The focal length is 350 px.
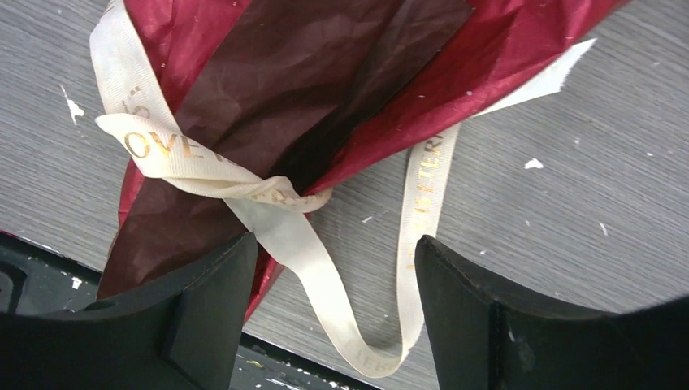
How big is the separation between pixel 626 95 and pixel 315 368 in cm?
26.5

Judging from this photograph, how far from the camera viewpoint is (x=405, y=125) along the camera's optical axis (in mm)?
145

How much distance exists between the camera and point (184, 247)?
14.7 cm

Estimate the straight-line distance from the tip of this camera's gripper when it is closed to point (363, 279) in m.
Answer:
0.095

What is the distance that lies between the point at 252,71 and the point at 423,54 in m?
0.075

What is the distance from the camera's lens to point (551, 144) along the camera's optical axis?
0.207 m

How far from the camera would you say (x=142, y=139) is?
0.118 metres

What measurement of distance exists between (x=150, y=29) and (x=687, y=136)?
290 mm

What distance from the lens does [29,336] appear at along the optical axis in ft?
0.146

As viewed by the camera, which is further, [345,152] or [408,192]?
[408,192]

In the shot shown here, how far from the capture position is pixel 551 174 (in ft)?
0.695

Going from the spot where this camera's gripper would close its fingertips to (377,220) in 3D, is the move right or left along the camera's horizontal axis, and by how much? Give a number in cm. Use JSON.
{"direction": "right", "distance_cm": 2.7}

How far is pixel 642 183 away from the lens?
21.2 cm

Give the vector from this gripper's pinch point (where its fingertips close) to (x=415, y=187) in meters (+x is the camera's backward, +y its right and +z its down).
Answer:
(-0.066, 0.049, -0.025)

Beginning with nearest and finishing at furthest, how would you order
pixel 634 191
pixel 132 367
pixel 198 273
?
pixel 132 367 → pixel 198 273 → pixel 634 191

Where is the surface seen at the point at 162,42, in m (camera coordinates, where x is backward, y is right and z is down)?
(-0.147, -0.075, -0.066)

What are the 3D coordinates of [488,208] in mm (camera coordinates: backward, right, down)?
(-219, 93, 6)

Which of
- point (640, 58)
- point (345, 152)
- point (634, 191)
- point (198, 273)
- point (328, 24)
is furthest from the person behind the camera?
point (634, 191)

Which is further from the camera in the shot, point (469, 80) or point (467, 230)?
point (467, 230)

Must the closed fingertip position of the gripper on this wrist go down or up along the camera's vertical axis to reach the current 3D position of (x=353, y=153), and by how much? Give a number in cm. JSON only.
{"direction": "up", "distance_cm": 3.8}

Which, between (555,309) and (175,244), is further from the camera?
(175,244)

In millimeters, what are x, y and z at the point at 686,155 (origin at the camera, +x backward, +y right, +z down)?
(-206, 205, -26)

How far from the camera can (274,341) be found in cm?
25.1

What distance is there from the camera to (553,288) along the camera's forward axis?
0.233 m

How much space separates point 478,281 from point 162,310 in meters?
0.075

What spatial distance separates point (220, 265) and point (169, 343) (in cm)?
3.3

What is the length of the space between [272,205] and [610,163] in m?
0.202
